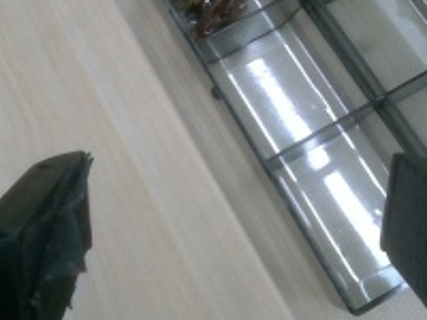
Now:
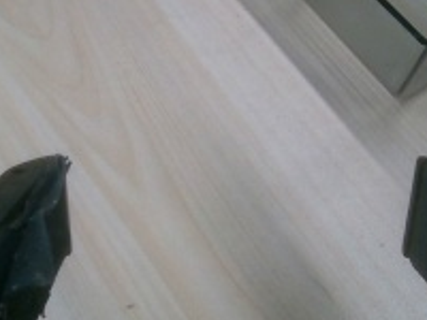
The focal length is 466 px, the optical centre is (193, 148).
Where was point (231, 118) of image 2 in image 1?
[192, 293]
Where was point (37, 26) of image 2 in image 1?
[19, 170]
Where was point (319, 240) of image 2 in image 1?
out of view
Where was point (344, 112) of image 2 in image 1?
[292, 299]
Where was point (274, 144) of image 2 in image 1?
out of view
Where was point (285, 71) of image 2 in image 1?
[244, 251]
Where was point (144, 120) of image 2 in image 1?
[113, 285]
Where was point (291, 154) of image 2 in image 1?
out of view
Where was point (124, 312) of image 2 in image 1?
out of view
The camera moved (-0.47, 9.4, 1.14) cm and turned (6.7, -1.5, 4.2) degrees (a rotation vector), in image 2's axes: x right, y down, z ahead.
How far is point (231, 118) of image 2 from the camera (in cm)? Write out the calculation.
Same point in image 1: (192, 293)
Lens distortion: small
Corrected for the turn = (192, 293) rotated by (-6.7, 1.5, -4.2) degrees = (218, 355)
Shift in y = 355 - 118 = 237 px
Pixels from centre = 355 - 148 = 207 px
Depth = (focal length · move down - pixels from centre · move ahead) / shift = (466 · 9.4 - 207 · 1.14) / 237 = (4380.4 - 235.98) / 237 = 4144.42 / 237 = 17.5 cm
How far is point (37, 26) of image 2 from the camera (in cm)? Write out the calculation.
Same point in image 1: (19, 170)
Lens distortion: small
Corrected for the turn = (19, 170) rotated by (-6.7, 1.5, -4.2) degrees = (35, 237)
Shift in y = 237 - 26 = 211 px
Pixels from centre = 237 - 148 = 89 px
Depth = (focal length · move down - pixels from centre · move ahead) / shift = (466 · 9.4 - 89 · 1.14) / 211 = (4380.4 - 101.46) / 211 = 4278.94 / 211 = 20.3 cm
